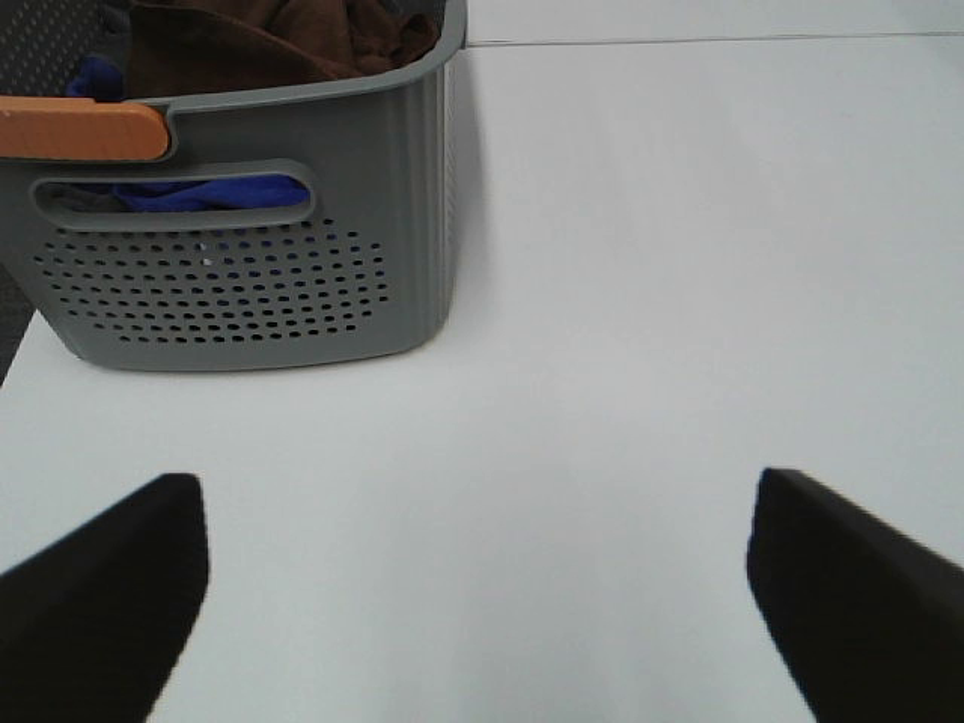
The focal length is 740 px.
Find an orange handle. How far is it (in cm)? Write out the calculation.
Pixel: (76, 131)
Opposite edges: (83, 160), (85, 98)
Apparent size = √((85 - 83)² + (160 - 98)²) = 62 px
Actual size ≈ 2.4 cm
Distance = focal length × actual size / apparent size = 740 × 2.4 / 62 = 28.6 cm
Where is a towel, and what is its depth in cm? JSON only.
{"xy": [258, 38], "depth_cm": 44.7}
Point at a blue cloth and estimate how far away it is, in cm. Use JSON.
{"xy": [196, 193], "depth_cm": 33.0}
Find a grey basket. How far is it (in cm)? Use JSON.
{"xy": [243, 300], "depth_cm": 38.7}
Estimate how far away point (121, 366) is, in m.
0.44
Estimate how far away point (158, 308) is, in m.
0.39
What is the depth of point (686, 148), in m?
0.57
